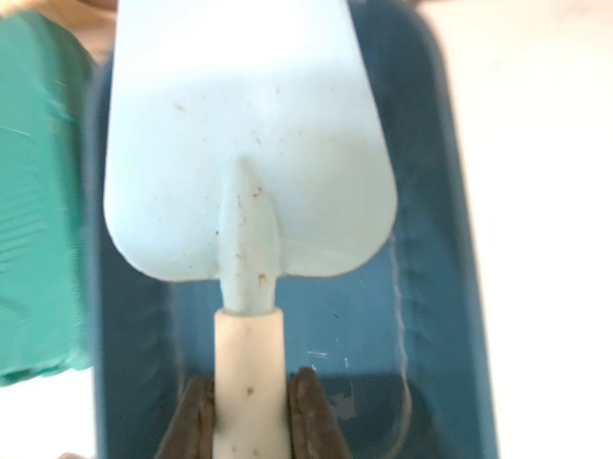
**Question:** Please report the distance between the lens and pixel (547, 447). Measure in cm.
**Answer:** 21.2cm

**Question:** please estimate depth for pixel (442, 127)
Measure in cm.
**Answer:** 15.9cm

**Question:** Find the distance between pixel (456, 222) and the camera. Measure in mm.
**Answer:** 158mm

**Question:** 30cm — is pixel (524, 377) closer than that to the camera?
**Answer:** yes

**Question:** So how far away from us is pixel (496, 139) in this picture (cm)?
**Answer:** 21.5cm

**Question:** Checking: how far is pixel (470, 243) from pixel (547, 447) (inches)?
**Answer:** 5.1in

